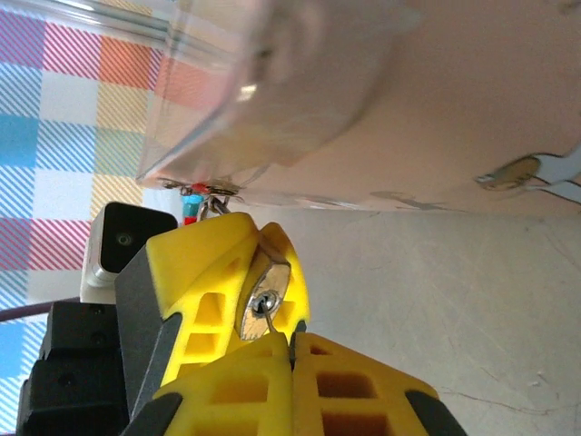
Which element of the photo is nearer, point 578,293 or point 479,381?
point 578,293

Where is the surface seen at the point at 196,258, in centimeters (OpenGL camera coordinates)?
(-2.8, -1.2, -11.1)

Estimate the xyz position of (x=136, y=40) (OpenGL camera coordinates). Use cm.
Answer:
(-29.1, 34.8, -68.8)

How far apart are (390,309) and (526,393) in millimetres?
64

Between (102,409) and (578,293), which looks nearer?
(578,293)

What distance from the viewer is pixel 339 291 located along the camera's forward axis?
0.21 meters

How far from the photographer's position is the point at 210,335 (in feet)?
0.37

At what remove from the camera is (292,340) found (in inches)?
3.34

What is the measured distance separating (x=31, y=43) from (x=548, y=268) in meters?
0.80

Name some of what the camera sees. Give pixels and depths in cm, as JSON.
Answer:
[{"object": "key", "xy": [269, 320], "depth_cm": 11.6}, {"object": "brass padlock", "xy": [262, 295], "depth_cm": 11.2}]

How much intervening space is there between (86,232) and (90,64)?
1.021 feet

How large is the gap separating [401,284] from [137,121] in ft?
2.17

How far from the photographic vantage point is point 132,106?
0.69 meters

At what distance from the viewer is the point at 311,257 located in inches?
9.40

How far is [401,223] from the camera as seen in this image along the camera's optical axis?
0.17m

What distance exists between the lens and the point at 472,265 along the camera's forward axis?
133 millimetres

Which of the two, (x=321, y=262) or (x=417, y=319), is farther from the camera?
(x=321, y=262)

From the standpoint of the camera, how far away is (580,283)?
0.334ft
